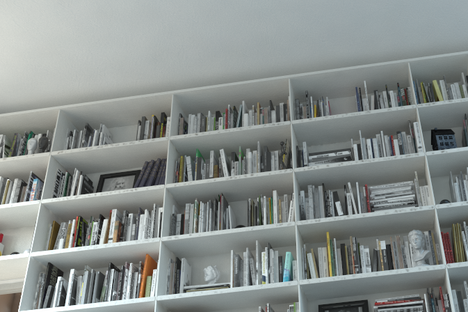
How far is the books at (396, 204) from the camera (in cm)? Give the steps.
Edges: (370, 206), (414, 200)
Actual size ≈ 28.2 cm
Size in the image = √((414 - 370)² + (206 - 200)²) = 44 px
Focal length ≈ 620 px
Depth = focal length × actual size / size in the image = 620 × 28.2 / 44 = 397.4 cm
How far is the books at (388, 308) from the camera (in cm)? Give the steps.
Edges: (375, 309), (423, 306)
Actual size ≈ 27.8 cm
Size in the image = √((423 - 375)² + (309 - 306)²) = 48 px
Depth = focal length × actual size / size in the image = 620 × 27.8 / 48 = 359.1 cm
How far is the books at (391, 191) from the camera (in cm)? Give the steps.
Edges: (369, 193), (413, 187)
Actual size ≈ 28.8 cm
Size in the image = √((413 - 369)² + (193 - 187)²) = 44 px
Depth = focal length × actual size / size in the image = 620 × 28.8 / 44 = 405.8 cm
